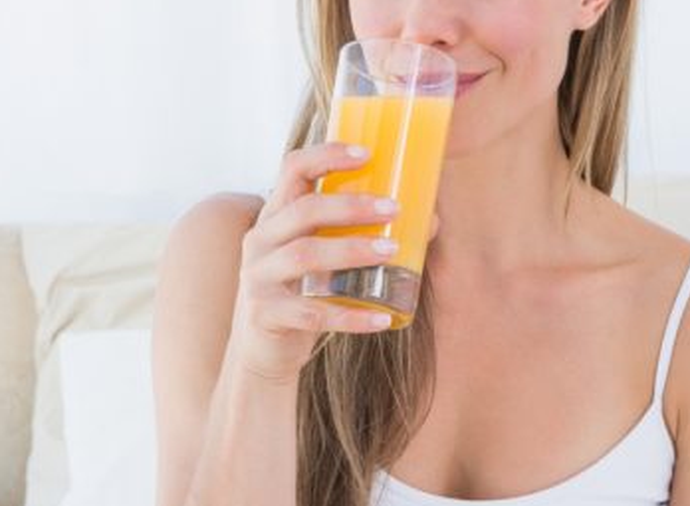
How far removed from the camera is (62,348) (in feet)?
8.27

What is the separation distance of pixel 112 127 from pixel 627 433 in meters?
1.65

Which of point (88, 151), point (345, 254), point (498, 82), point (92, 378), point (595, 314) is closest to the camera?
point (345, 254)

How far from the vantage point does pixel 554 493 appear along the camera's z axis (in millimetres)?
1431

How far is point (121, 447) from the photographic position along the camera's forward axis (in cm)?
236

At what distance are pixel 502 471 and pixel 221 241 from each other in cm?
37

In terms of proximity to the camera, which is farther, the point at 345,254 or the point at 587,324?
the point at 587,324

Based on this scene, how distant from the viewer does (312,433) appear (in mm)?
1486

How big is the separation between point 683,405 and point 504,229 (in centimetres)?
28

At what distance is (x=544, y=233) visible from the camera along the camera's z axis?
1.65 meters

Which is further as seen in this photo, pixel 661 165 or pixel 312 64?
pixel 661 165

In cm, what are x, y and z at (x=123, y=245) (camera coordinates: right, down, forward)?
(-42, -1, 273)

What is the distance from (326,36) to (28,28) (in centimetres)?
151

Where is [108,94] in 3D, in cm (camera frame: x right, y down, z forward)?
(-48, -32, 289)

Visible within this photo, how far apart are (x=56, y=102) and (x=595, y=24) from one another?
1553mm

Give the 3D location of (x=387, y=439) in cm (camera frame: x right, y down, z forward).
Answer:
(4, 19, 145)

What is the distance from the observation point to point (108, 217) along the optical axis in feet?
9.58

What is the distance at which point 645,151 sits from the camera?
2.94m

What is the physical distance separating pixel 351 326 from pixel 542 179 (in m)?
0.60

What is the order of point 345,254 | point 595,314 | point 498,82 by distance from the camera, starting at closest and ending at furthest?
point 345,254 → point 498,82 → point 595,314

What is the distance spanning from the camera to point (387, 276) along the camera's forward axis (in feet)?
3.56

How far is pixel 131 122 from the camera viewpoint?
289 centimetres

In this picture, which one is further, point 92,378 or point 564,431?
point 92,378
